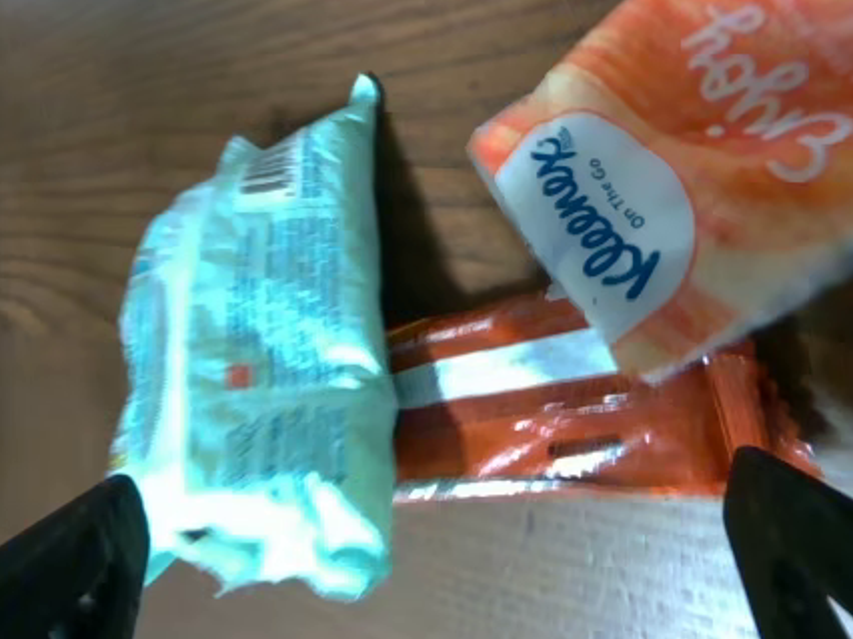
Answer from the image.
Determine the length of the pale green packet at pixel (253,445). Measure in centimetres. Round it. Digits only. 10
